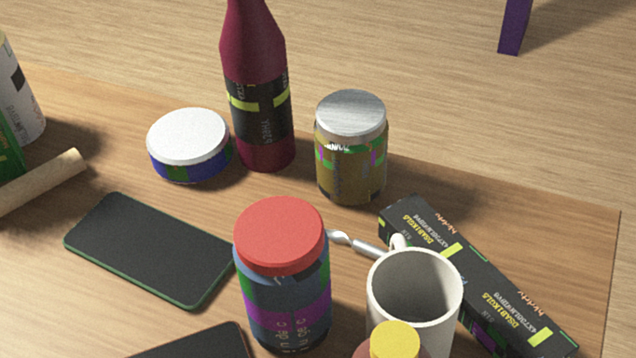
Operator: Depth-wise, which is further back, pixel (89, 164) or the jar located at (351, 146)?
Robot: Pixel (89, 164)
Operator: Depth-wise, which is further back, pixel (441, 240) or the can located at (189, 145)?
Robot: The can located at (189, 145)
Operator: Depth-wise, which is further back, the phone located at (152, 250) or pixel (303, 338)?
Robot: The phone located at (152, 250)
